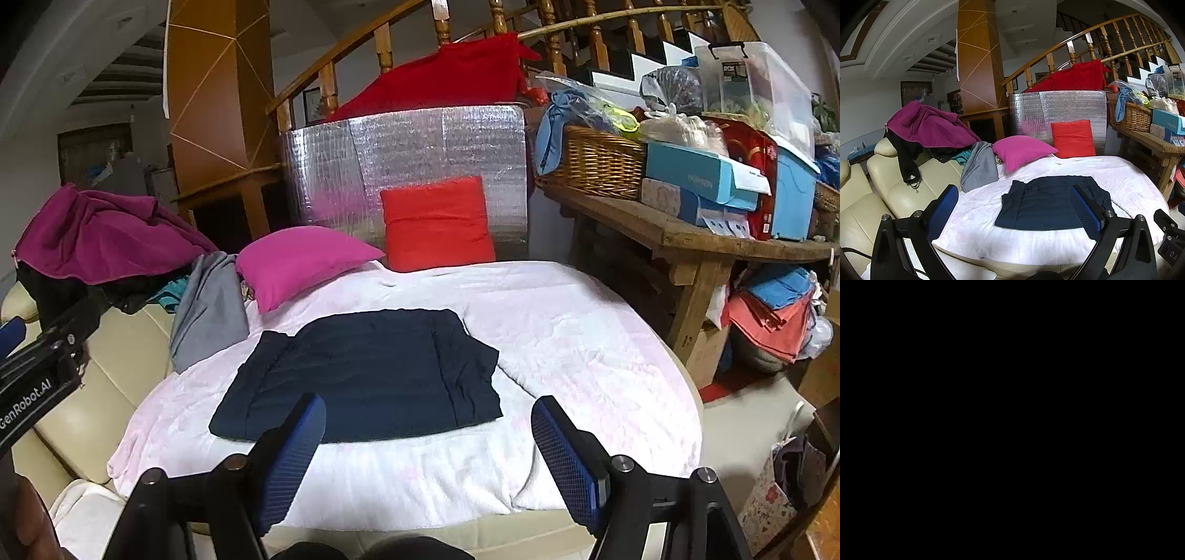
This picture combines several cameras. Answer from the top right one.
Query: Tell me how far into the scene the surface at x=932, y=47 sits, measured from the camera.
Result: Looks like 2.07 metres.
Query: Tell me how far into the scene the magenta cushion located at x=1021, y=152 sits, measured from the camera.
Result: Looks like 0.91 metres.
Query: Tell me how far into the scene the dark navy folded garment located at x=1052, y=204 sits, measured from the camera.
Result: Looks like 0.51 metres.
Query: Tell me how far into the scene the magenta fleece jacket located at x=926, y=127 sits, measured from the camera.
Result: Looks like 0.70 metres.
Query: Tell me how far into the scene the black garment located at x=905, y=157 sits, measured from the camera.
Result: Looks like 0.55 metres.
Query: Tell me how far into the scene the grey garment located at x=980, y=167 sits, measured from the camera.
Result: Looks like 0.93 metres.
